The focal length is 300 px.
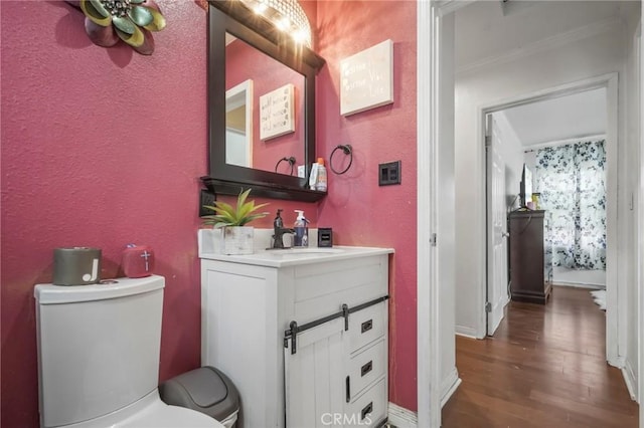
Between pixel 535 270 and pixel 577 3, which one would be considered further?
pixel 535 270

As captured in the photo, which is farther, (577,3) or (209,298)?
(577,3)

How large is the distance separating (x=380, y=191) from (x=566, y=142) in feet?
16.4

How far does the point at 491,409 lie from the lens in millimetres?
1619

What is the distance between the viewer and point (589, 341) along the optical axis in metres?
2.52

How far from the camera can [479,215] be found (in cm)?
261

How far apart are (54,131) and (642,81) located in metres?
2.03

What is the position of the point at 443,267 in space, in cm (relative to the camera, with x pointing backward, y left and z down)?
(-162, -65, 29)

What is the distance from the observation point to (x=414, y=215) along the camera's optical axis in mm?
1449

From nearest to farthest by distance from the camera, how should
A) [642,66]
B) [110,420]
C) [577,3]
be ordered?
1. [110,420]
2. [642,66]
3. [577,3]

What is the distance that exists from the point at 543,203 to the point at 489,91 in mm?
3318

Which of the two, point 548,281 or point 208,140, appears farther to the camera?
point 548,281

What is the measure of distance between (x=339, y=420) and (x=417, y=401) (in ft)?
1.46

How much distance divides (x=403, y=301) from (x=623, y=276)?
183 centimetres

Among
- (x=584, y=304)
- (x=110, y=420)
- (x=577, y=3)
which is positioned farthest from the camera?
(x=584, y=304)

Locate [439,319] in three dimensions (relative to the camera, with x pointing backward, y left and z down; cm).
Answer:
(-144, -56, 51)

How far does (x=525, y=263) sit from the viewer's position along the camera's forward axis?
147 inches

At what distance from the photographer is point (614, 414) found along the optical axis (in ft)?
5.15

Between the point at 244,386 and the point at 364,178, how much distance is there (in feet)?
3.64

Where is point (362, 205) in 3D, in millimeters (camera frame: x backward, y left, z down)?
(-1646, -223, -47)

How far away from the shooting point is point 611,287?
2188 mm

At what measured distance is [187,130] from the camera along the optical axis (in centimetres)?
128

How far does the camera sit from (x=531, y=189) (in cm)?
504
